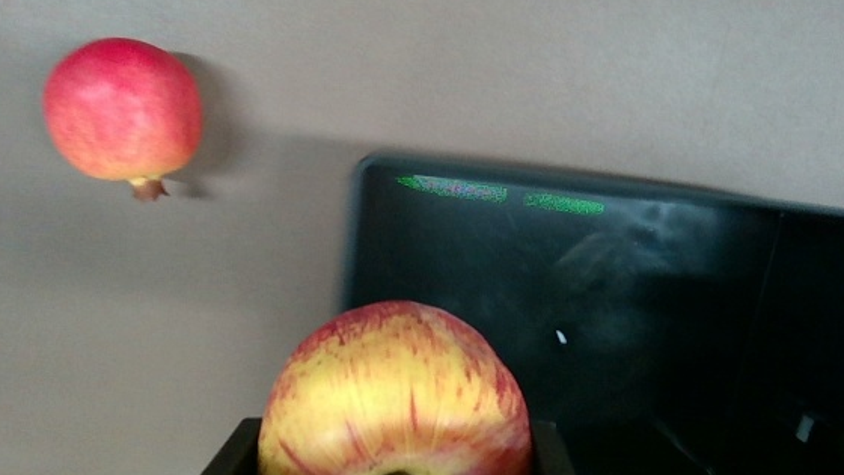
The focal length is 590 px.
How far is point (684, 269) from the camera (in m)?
0.414
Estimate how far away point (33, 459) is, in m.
0.417
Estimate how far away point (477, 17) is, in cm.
35.7
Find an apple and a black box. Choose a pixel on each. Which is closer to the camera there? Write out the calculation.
Apple: pixel (395, 454), depth ≈ 12.2 cm
Black box: pixel (624, 329), depth ≈ 42.3 cm
Depths: 12.2 < 42.3
Closer to the camera: apple
